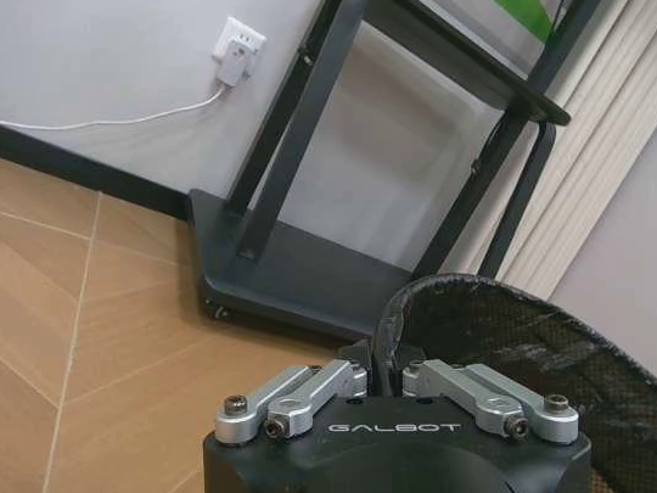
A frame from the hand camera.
Operator: What's the camera's distance to the spot at [206, 317] in mm?
Robot: 777 mm
Operator: Distance of the spot at [607, 3] from the lens in mm?
Robot: 1105 mm
Operator: Depth to the spot at [427, 82], please. [mm]
Robot: 1161 mm
Operator: If I drew a straight line from the spot at [607, 3] to the spot at [527, 343], how long would it be in mm?
Robot: 1171 mm
Operator: does the spot at [246, 112] sit closer to the lens than the spot at [471, 111] does
Robot: yes
Operator: Camera-wise, the spot at [145, 51] or the spot at [527, 343], which is closer?
Robot: the spot at [527, 343]
